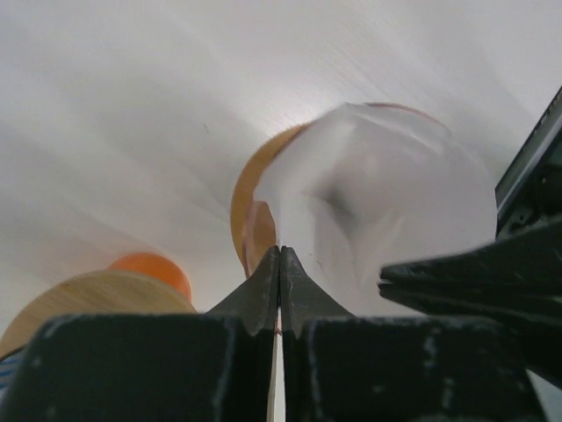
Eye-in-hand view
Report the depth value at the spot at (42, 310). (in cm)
19 cm
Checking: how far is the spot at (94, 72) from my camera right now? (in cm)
31 cm
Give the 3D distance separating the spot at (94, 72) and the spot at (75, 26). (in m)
0.04 m
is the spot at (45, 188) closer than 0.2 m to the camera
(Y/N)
N
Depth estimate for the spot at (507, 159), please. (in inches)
16 in
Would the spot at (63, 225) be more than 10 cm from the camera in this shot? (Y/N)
Y
